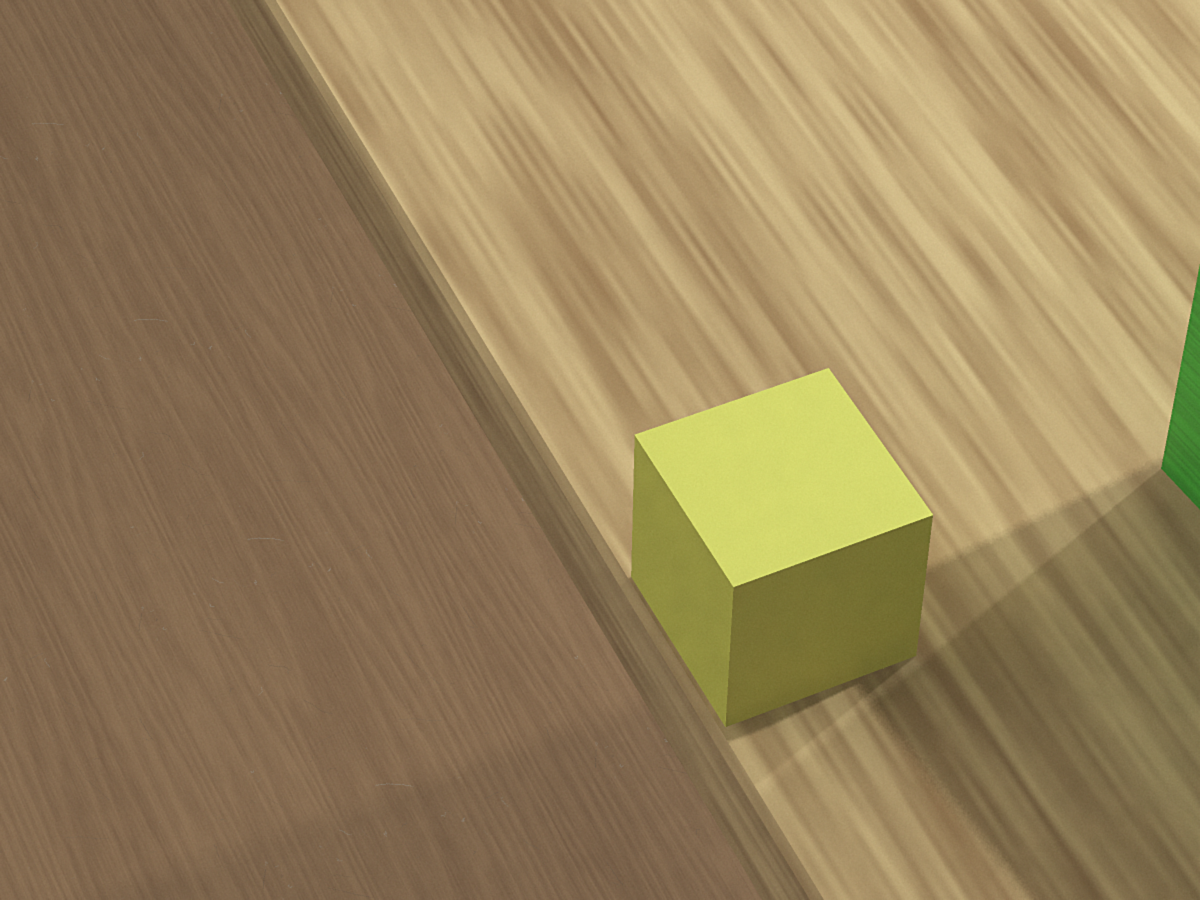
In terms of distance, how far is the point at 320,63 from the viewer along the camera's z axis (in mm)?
921

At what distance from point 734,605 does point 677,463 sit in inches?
1.46

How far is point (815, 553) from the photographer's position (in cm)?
74.6

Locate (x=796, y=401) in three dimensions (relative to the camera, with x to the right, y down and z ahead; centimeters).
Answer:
(4.3, -1.1, 77.5)

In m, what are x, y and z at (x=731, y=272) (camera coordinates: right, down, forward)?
(0.032, -0.044, 0.870)

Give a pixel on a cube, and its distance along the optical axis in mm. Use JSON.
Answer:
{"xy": [778, 545], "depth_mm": 747}

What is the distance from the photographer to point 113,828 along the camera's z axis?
183.6 cm

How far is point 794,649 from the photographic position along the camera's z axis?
2.511 feet

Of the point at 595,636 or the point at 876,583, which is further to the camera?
the point at 595,636

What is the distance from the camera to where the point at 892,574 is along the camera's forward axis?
0.762m

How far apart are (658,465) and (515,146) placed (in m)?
0.163

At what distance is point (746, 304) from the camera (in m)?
0.863

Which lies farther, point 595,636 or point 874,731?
point 595,636

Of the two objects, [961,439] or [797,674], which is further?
[961,439]

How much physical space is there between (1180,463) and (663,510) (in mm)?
132

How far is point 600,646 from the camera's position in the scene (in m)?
1.922

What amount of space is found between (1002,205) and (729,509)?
0.169 meters

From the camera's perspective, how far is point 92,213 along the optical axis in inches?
84.50
